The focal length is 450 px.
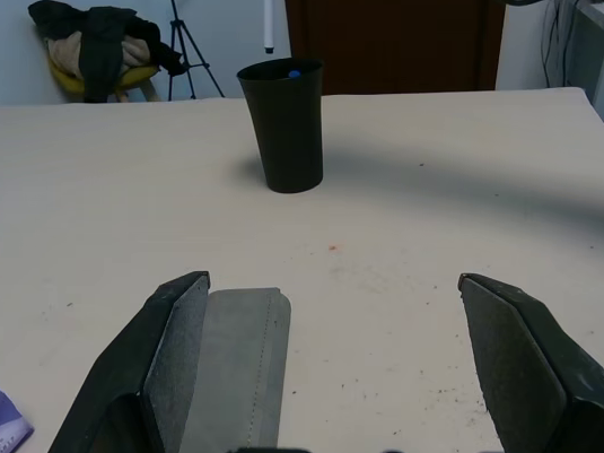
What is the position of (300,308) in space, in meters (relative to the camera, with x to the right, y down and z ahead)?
(-0.001, 0.056, 0.299)

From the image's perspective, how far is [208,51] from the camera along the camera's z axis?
7.239 feet

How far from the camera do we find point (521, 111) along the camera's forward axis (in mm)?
546

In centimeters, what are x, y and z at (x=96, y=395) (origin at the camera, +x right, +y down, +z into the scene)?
(-3.4, 2.8, 7.1)

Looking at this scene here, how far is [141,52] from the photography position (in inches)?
59.09

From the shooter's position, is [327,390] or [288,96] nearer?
[327,390]

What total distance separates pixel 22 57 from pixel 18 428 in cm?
164.1

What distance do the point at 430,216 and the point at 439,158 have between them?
0.115 metres

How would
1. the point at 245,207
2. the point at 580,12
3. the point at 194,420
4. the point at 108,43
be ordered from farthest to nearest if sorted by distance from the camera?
the point at 580,12 → the point at 108,43 → the point at 245,207 → the point at 194,420

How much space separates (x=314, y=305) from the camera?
0.985 ft

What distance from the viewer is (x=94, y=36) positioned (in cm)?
142.5

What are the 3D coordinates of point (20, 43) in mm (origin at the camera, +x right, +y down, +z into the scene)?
(-943, -614, 1479)

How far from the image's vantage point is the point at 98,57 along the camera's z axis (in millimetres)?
1416

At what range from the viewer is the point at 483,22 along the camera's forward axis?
1.780 metres

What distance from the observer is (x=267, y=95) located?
1.250ft

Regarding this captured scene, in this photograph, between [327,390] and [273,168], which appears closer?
[327,390]

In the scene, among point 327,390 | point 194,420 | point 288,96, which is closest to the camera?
point 194,420

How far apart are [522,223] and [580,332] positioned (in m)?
0.117

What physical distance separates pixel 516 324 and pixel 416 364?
6.65 inches

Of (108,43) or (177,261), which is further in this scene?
(108,43)

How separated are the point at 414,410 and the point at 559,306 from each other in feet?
0.392

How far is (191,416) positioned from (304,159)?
270 millimetres

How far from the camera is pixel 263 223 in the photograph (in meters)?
0.399
